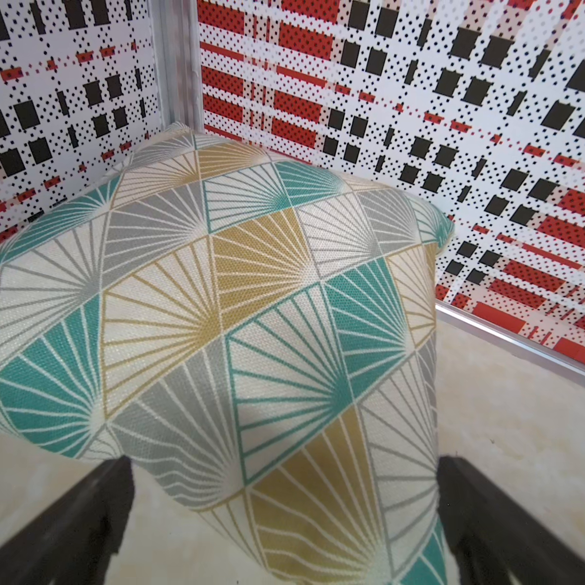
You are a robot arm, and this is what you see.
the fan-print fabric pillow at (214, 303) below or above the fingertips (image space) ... Above
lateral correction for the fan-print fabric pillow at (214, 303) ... Left
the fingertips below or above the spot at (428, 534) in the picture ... Above
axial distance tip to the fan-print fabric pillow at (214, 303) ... 109 mm
